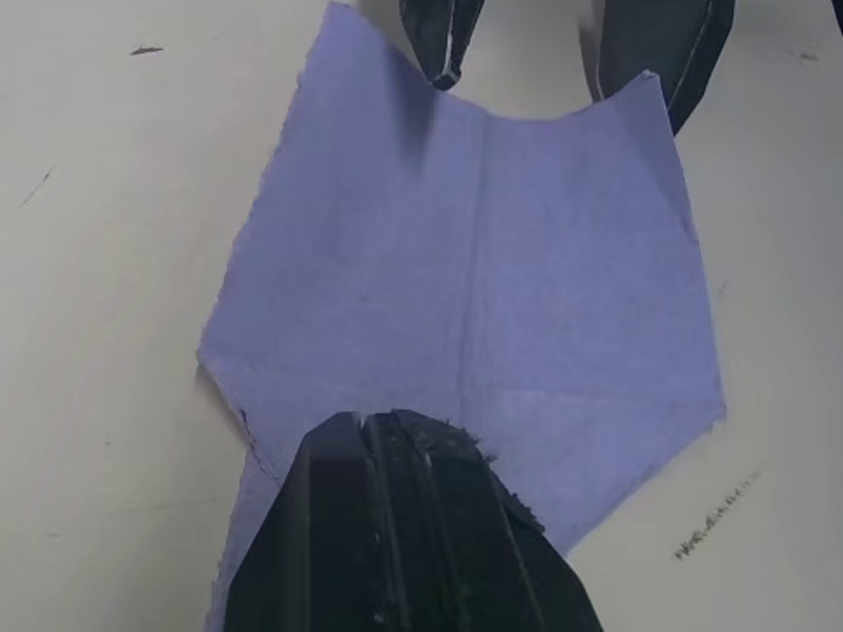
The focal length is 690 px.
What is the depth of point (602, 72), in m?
0.158
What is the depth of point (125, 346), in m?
0.123
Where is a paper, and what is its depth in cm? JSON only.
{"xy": [444, 259], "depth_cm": 11.9}
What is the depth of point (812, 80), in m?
0.161
